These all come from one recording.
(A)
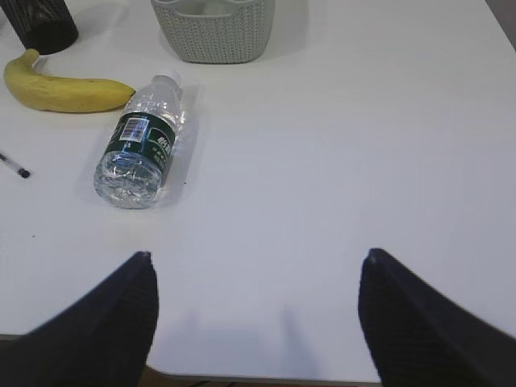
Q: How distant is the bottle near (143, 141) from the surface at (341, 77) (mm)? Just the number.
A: 271
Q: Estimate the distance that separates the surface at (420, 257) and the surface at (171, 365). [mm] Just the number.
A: 228
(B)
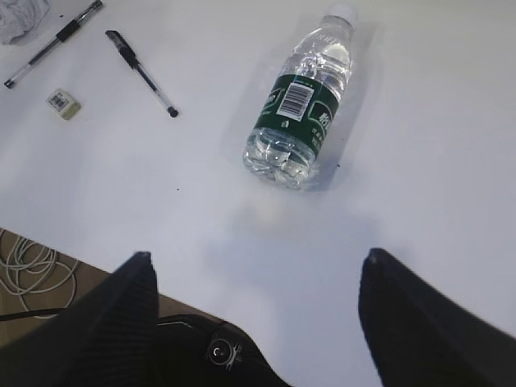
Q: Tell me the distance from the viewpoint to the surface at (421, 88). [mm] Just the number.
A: 369
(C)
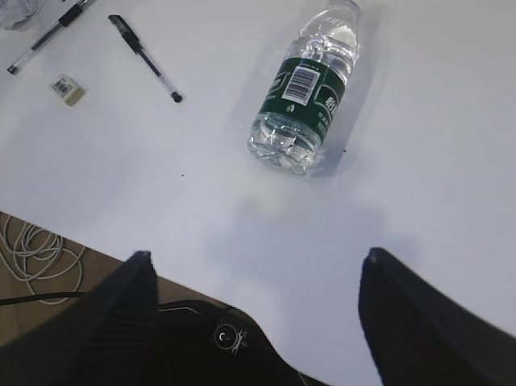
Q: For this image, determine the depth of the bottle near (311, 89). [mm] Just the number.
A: 316
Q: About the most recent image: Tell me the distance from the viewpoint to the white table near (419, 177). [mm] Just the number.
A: 331
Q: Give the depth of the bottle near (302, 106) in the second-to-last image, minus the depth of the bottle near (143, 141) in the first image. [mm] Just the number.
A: -62
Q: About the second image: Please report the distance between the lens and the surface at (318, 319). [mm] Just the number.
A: 315
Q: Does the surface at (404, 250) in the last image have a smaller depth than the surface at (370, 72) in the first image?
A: Yes.
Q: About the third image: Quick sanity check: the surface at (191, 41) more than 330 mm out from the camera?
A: Yes.
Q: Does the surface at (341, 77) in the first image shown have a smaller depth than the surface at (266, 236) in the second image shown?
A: No.
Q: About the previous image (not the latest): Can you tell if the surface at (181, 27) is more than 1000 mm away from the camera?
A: No.
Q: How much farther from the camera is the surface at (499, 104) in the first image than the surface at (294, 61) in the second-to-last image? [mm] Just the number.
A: 118
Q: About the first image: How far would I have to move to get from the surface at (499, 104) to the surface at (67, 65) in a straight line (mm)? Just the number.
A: 566
